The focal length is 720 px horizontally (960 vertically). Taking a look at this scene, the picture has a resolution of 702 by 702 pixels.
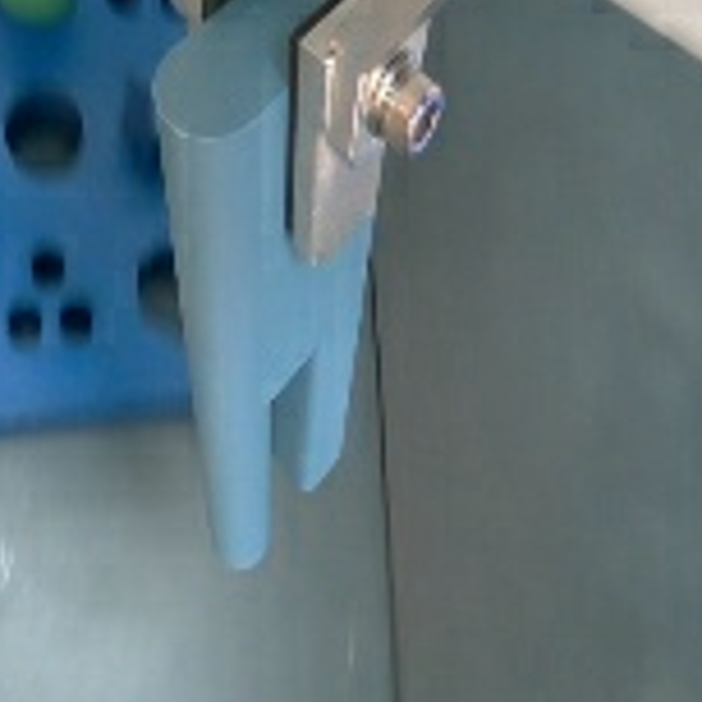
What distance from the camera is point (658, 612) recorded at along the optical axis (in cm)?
39.4

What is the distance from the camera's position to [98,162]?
38.1 cm

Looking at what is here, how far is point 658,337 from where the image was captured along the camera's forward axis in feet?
1.340

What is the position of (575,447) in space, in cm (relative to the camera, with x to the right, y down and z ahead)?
(12.3, 4.0, 42.0)

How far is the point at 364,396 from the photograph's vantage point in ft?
1.562

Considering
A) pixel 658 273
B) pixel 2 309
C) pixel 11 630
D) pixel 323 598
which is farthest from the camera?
pixel 323 598

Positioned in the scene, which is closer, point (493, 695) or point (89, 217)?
point (89, 217)

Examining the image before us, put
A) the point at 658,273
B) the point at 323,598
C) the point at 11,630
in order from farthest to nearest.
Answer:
the point at 323,598
the point at 658,273
the point at 11,630

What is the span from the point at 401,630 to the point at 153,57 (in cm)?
30.0

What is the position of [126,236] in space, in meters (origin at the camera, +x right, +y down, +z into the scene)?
(-0.124, -0.047, 0.381)

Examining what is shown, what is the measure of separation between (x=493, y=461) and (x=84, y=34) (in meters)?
0.303

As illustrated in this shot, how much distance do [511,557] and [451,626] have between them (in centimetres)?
4.7

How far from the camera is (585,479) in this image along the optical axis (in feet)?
1.365

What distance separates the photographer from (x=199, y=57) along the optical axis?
0.405 ft

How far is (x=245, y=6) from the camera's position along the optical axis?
12.9cm

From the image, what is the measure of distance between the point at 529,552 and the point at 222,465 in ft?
0.898

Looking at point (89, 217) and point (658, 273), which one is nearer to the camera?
point (89, 217)

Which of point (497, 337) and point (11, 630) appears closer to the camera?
point (11, 630)

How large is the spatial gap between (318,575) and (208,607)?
0.070 m

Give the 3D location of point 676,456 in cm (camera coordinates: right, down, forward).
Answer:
(16.7, 4.0, 39.8)

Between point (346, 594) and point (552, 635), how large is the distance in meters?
0.118

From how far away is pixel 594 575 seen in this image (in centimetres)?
40.8

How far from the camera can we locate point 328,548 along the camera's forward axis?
45.1 centimetres
